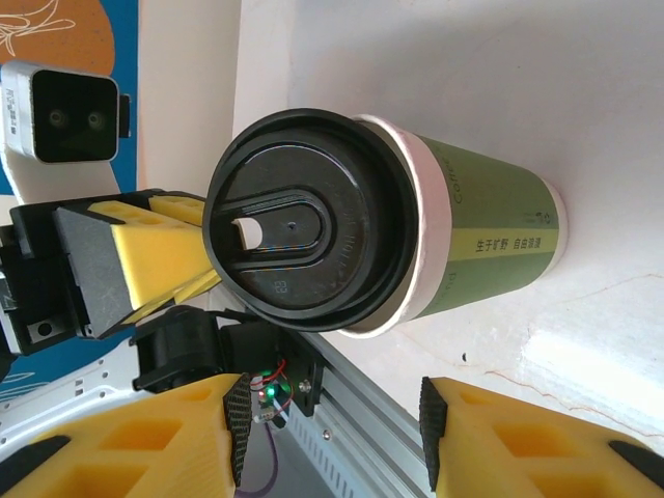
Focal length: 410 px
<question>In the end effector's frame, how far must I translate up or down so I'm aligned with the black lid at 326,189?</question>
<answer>0.031 metres up</answer>
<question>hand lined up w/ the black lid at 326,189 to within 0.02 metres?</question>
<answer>no</answer>
